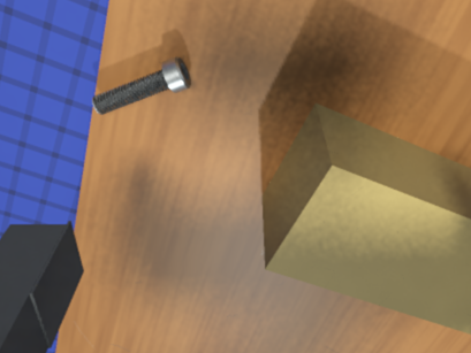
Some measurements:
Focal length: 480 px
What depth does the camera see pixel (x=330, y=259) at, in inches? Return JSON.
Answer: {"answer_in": 7.0}
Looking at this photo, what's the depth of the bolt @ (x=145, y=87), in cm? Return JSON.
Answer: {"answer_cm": 17.8}
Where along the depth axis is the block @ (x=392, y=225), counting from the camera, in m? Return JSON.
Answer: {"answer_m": 0.168}
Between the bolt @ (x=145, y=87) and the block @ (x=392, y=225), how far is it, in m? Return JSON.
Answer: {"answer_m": 0.101}
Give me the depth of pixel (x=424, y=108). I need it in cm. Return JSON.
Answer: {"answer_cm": 19.1}
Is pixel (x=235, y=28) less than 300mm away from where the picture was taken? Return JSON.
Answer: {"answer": true}
